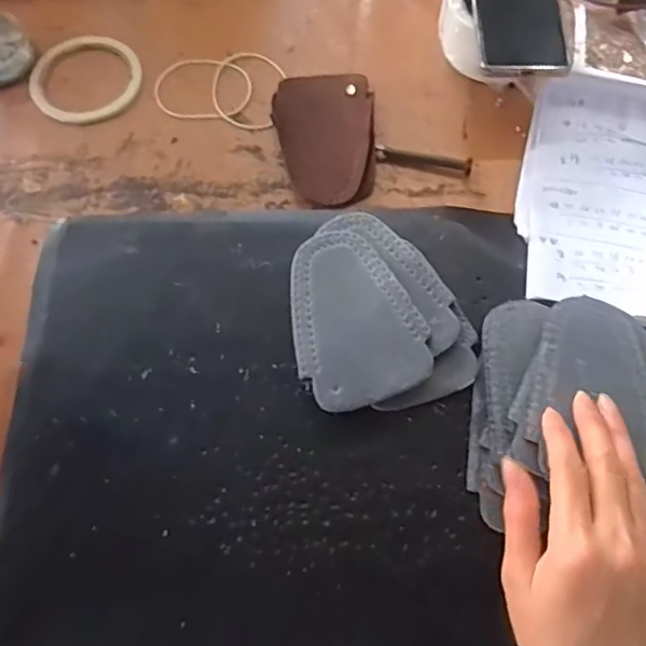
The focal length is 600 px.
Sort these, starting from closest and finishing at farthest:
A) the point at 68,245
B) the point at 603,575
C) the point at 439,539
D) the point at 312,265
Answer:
1. the point at 603,575
2. the point at 439,539
3. the point at 312,265
4. the point at 68,245

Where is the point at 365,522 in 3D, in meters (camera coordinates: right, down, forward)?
(0.031, 0.129, 0.405)

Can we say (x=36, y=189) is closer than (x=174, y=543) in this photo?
No

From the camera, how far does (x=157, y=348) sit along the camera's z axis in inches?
17.73

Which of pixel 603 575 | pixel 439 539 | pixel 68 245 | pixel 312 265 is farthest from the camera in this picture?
pixel 68 245

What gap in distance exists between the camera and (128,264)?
47.2cm

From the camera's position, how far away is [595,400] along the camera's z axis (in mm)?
368

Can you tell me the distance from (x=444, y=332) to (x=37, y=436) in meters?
0.284

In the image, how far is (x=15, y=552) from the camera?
0.411 meters

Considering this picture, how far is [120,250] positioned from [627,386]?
1.242 ft

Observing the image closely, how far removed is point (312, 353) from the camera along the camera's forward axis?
419 millimetres

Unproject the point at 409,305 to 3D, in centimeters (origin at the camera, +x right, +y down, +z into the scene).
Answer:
(6.4, -1.3, 42.2)

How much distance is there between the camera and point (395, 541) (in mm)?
400

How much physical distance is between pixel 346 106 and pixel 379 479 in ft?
1.006

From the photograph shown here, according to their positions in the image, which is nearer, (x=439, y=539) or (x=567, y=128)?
(x=439, y=539)

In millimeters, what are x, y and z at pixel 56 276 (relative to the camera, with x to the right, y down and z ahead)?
(-194, -37, 474)

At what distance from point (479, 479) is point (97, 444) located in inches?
10.08

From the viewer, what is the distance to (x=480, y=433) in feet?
1.338

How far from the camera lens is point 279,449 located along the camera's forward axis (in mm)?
423

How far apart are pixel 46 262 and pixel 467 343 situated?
32.0 centimetres

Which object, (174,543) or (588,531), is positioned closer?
(588,531)

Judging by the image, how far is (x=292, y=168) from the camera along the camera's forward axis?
19.71 inches

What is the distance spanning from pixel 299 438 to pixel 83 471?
0.466 ft
